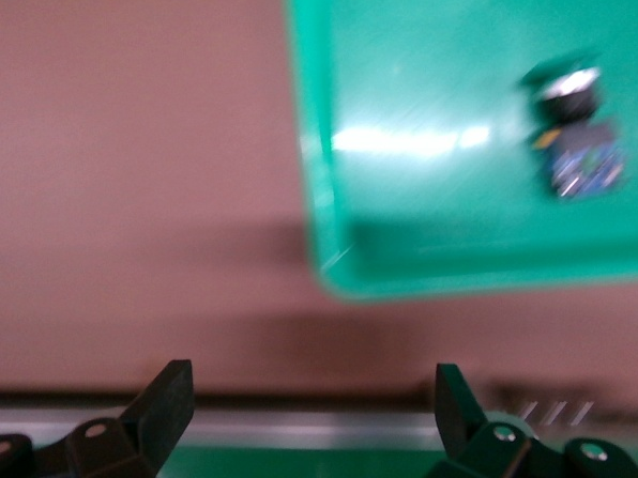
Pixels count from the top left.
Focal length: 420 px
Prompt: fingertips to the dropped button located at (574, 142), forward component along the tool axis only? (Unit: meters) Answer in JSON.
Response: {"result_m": 0.08}

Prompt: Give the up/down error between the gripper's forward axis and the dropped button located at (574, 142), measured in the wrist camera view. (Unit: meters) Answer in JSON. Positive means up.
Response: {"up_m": 0.10}

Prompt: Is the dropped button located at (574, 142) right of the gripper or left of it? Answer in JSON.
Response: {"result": "right"}

